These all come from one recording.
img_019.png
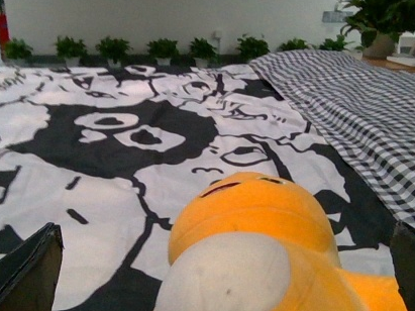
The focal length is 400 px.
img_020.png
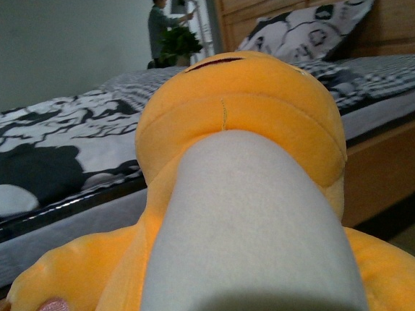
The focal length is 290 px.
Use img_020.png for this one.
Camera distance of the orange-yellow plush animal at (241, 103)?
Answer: Somewhere near 10.3 cm.
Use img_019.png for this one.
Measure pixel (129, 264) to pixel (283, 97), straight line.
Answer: Approximately 69.7 cm.
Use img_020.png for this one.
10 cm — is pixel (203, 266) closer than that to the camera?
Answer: yep
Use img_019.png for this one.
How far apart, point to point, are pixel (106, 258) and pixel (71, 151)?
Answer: I'd say 28.5 cm.
